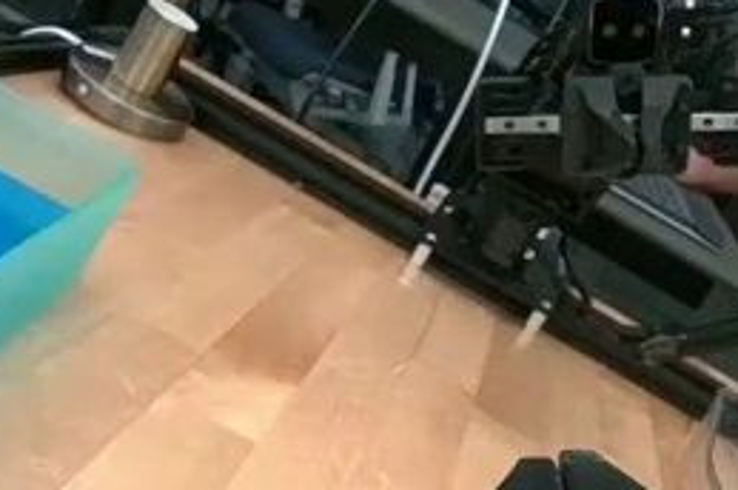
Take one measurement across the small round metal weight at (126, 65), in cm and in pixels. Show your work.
True span ≈ 7.8 cm
Endpoints: (65, 60), (173, 70)
Span in pixels = √((173 - 65)² + (70 - 60)²) = 108 px
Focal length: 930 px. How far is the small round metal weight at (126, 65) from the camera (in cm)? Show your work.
Distance = focal length · true span / span in pixels = 930 · 7.8 / 108 = 67.2 cm
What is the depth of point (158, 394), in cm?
41.5
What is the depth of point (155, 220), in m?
0.57
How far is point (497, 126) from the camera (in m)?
0.59
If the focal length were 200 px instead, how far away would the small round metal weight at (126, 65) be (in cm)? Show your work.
Distance = focal length · true span / span in pixels = 200 · 7.8 / 108 = 14.4 cm
